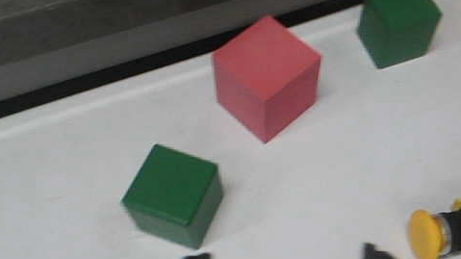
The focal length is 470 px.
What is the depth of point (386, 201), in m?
0.361
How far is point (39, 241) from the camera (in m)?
0.341
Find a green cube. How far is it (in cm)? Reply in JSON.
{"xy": [171, 199], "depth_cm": 30.6}
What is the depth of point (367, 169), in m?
0.372
